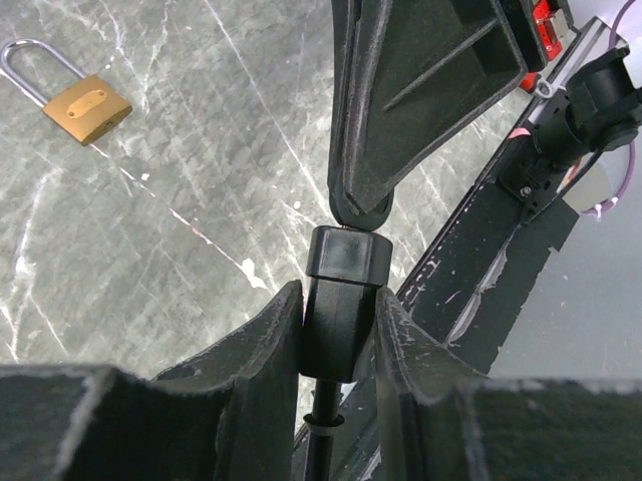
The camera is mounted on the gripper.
If the brass padlock at (87, 109) marks the destination, how far should the shackle at (25, 42) travel left/right, up/down and forward/back as the camera sees it? I need it in cm.
Answer: 6.6 cm to the right, 6.7 cm down and 1.3 cm back
I need to know whether the brass padlock is narrow enough for fingers that open to 6.8 cm. Is it?
Answer: yep
